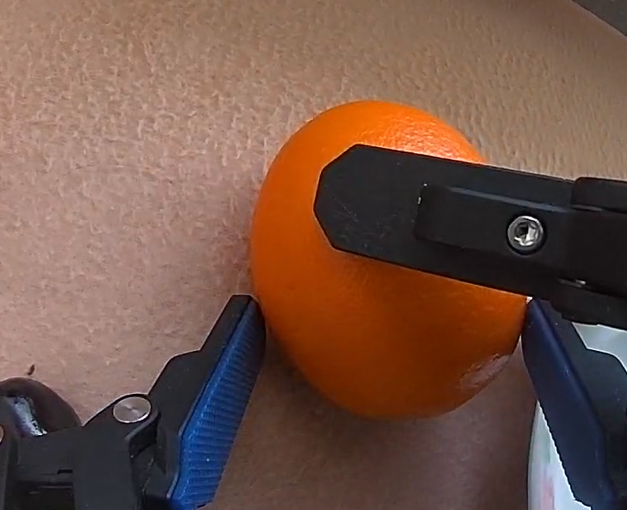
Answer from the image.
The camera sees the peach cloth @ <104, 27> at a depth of 140 mm.
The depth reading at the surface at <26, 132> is 124 mm.
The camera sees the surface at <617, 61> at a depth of 255 mm.
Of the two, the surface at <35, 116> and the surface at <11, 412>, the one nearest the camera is the surface at <11, 412>.
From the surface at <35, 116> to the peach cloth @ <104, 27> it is 36 mm.
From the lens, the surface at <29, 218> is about 119 mm away.
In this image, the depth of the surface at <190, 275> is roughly 134 mm.
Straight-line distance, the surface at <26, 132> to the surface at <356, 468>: 124 mm.
